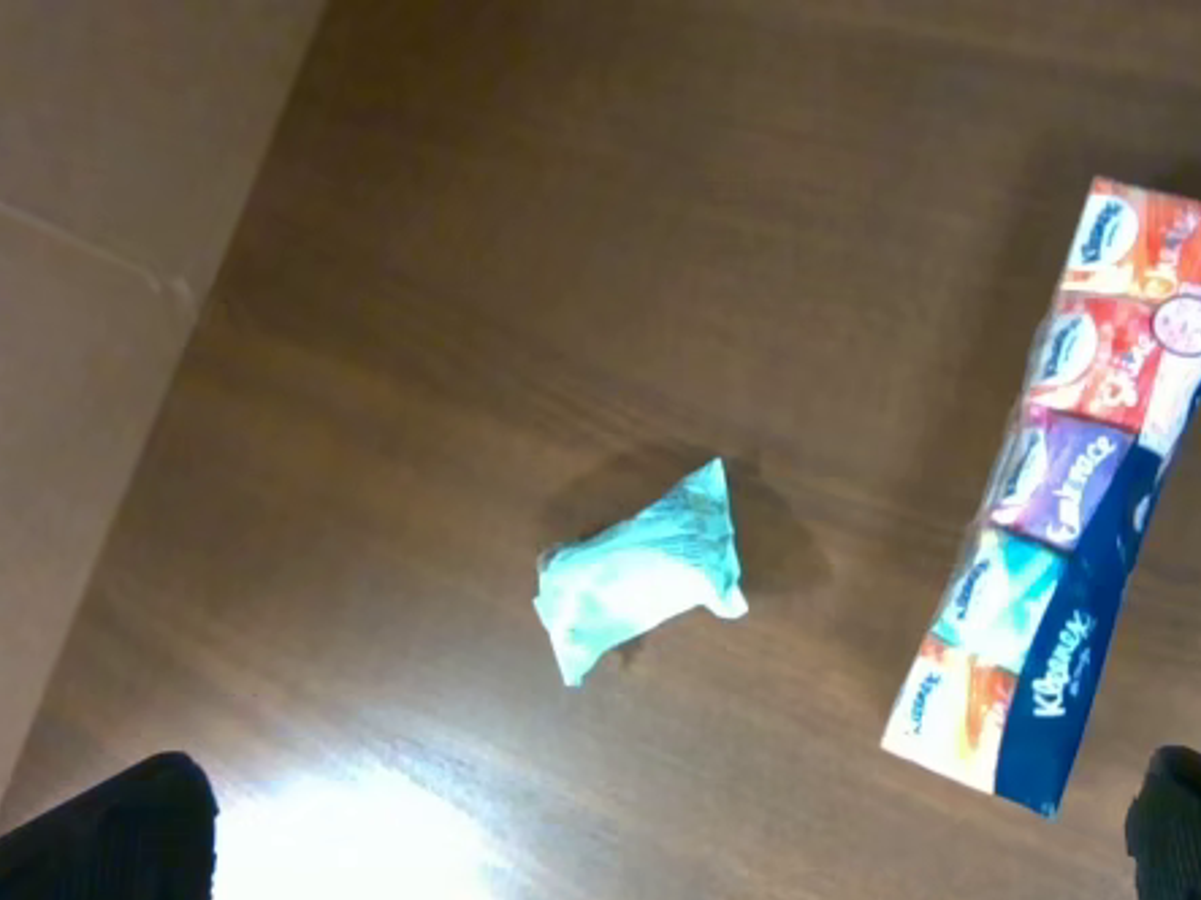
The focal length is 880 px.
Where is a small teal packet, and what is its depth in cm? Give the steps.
Location: (654, 567)
Edges: (540, 617), (732, 535)
Span in the image = √((732 − 540)² + (617 − 535)²) = 209 px
Real span ≈ 10.8 cm
Depth = focal length × real span / span in the image = 880 × 10.8 / 209 = 45.5 cm
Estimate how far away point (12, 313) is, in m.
0.501
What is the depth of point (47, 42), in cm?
47.3
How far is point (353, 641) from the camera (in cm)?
52.4
